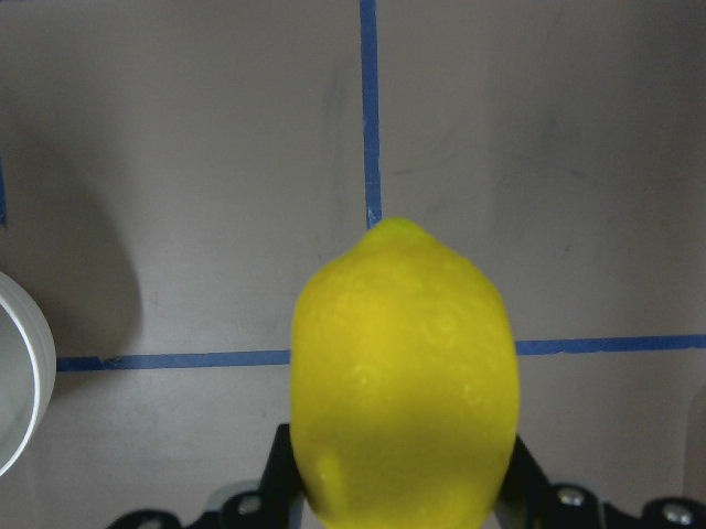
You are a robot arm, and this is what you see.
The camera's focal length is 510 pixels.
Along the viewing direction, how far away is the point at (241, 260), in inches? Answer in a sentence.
Looking through the camera, the point at (241, 260) is about 13.3 inches away.
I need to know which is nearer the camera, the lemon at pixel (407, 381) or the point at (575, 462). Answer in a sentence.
In the comparison between the lemon at pixel (407, 381) and the point at (575, 462), the closer to the camera is the lemon at pixel (407, 381).
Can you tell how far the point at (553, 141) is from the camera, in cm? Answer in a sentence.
The estimated depth of the point at (553, 141) from the camera is 32.4 centimeters.
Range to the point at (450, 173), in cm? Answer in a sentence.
Seen from the camera, the point at (450, 173) lies at a depth of 32.7 centimeters.
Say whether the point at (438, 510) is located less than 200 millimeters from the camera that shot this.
yes
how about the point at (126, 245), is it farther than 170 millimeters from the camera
yes
